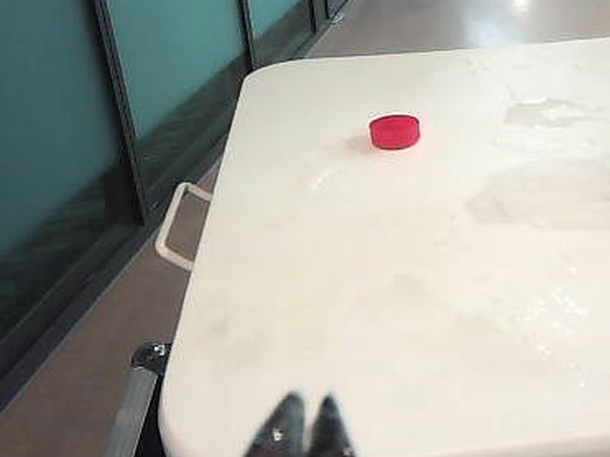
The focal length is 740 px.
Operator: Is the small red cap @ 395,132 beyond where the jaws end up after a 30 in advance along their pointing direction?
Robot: no
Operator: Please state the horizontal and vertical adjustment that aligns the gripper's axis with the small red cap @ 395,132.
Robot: Move 0.6 in right and 6.1 in down.
